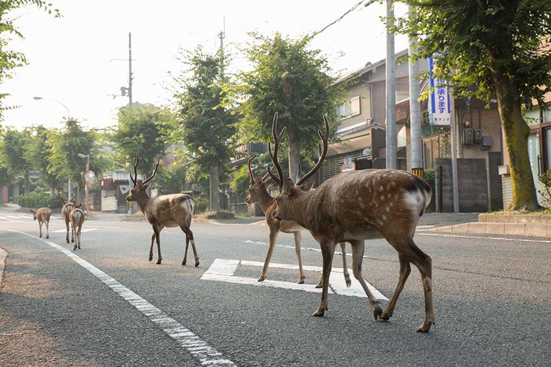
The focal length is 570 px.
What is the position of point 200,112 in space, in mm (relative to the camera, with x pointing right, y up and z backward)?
(-4032, 3805, -30781)

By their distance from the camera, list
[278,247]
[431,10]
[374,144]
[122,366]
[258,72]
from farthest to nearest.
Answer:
[374,144] → [258,72] → [431,10] → [278,247] → [122,366]

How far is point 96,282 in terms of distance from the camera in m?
7.00

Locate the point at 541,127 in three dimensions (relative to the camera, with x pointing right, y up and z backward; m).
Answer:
(8.40, 1.78, -18.05)

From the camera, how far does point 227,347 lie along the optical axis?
372 centimetres

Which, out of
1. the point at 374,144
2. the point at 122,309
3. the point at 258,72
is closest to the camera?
the point at 122,309

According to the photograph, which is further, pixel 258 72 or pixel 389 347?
pixel 258 72

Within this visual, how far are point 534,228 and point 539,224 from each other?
16cm

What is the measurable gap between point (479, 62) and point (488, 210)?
29.8 feet

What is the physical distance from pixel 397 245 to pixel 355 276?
0.85 m

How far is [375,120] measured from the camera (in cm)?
3156

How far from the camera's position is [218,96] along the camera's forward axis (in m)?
30.9

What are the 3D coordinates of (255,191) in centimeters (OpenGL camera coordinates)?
(-30, -12, -852)

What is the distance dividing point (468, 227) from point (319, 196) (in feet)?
33.4

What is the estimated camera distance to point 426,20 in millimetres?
13766

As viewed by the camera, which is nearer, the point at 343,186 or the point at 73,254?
the point at 343,186

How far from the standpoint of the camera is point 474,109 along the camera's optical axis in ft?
74.7

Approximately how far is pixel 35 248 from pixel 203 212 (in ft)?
68.0

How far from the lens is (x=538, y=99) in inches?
563

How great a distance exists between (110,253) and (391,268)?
604cm

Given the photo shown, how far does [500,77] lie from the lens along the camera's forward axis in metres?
14.1

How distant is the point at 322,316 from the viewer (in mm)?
4617

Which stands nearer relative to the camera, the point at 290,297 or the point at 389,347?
the point at 389,347
